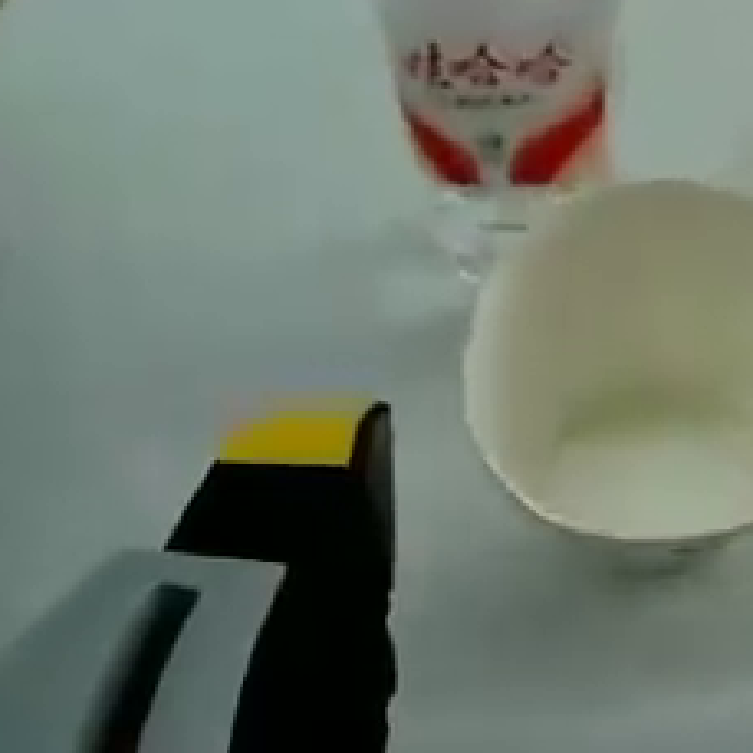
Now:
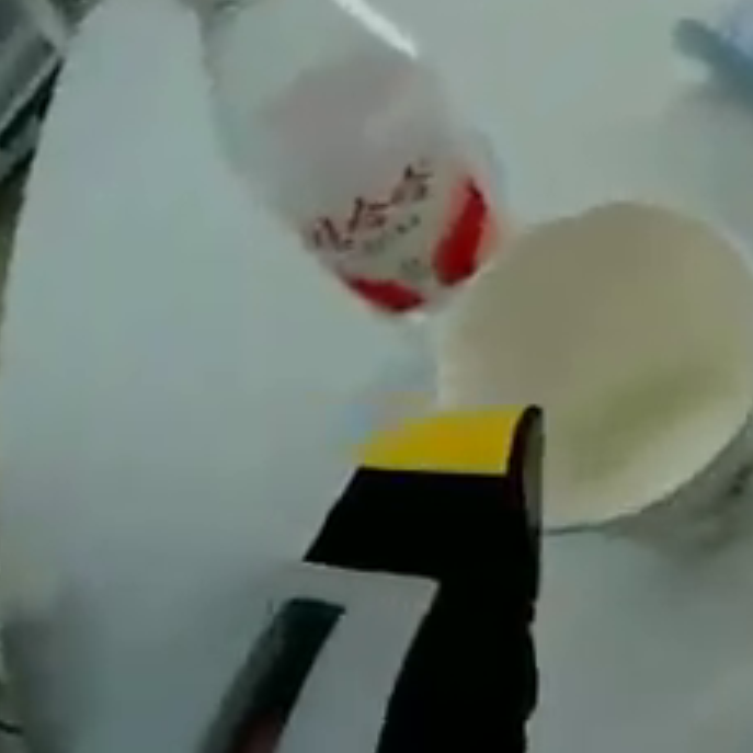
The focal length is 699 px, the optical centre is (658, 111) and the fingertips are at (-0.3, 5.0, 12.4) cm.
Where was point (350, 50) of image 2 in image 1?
out of view
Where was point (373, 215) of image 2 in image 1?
[487, 71]
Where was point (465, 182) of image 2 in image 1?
[594, 90]
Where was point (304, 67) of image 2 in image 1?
out of view
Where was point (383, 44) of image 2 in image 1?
out of view
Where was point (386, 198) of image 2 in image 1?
[510, 62]
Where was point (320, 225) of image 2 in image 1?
[426, 51]
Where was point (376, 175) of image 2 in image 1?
[509, 35]
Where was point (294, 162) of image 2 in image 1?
out of view
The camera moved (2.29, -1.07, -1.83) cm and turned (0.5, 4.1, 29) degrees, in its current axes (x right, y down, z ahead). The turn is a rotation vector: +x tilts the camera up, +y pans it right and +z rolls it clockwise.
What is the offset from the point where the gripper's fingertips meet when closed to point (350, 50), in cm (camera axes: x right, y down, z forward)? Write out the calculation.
In image 1: out of view, so can't triangulate
Depth ~ 13.8 cm
Right of the camera ~ -6.5 cm
Down from the camera ~ -1.3 cm
From the fingertips = (right, down, depth) - fingertips = (-6.5, -1.3, 13.8) - (-0.3, 5.0, 12.4) = (-6.2, -6.3, 1.4) cm
Between the fingers? no
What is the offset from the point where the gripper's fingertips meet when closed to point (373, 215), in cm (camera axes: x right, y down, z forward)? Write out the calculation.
In image 1: (487, 71)
Lens distortion: too large to triangulate
Depth ~ 14.5 cm
Right of the camera ~ -6.3 cm
Down from the camera ~ 2.3 cm
From the fingertips = (right, down, depth) - fingertips = (-6.3, 2.3, 14.5) - (-0.3, 5.0, 12.4) = (-6.0, -2.7, 2.1) cm
Between the fingers? no
